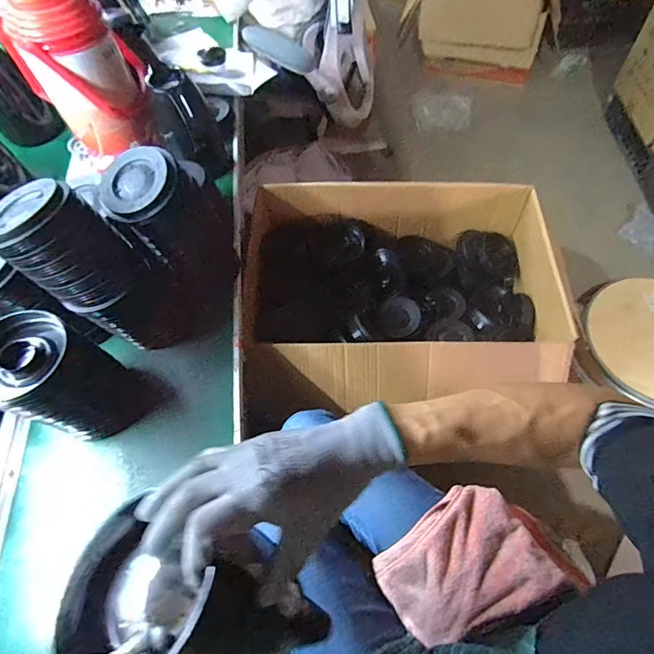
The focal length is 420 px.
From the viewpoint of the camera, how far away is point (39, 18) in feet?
2.35

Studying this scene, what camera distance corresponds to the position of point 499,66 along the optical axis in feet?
6.40

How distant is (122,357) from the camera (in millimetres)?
713

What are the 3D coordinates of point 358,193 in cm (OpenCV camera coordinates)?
(8.4, -33.7, 104.1)

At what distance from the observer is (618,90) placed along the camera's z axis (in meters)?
1.79

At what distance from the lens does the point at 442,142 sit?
2190 mm

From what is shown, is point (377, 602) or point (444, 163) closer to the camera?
point (377, 602)

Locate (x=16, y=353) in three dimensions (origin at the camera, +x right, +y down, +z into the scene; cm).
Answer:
(-39.0, 3.2, 57.1)

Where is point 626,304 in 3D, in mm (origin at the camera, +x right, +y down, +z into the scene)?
(768, -59, 988)

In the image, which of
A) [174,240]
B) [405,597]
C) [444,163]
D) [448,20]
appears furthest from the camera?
[444,163]

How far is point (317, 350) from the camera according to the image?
2.632ft

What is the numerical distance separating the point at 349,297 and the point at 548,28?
1.83 meters

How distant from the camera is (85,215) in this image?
627 mm

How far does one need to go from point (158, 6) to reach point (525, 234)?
4.331 ft

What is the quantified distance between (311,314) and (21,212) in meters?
0.62

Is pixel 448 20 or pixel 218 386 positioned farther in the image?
pixel 448 20

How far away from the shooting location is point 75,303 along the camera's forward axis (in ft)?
2.14

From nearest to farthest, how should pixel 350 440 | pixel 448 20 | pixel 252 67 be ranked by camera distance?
pixel 350 440 → pixel 252 67 → pixel 448 20

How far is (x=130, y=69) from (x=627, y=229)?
1.76m

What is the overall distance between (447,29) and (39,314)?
2203 millimetres

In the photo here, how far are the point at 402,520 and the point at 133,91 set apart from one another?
0.90 metres

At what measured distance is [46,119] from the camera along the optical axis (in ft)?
3.47

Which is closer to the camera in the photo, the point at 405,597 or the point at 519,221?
the point at 405,597
